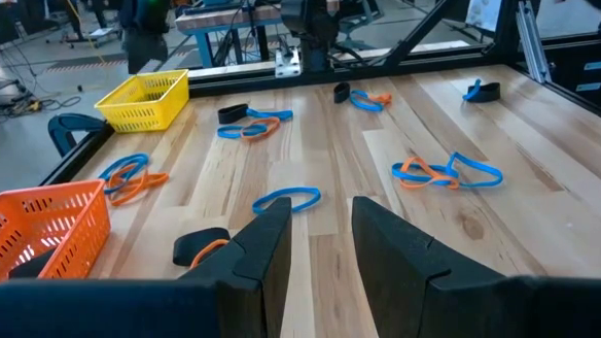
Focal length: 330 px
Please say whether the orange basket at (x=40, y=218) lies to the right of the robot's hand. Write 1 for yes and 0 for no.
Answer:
0
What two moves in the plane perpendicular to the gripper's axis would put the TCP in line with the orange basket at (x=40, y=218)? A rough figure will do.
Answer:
left: 0.28 m and down: 0.13 m
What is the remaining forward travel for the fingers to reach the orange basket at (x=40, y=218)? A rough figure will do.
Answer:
0.21 m
